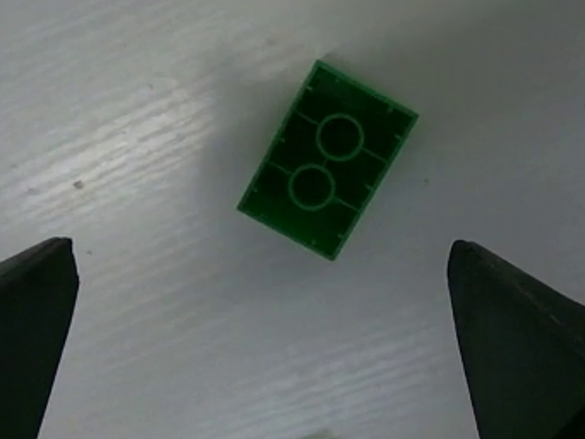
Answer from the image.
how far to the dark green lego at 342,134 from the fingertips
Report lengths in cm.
5.6
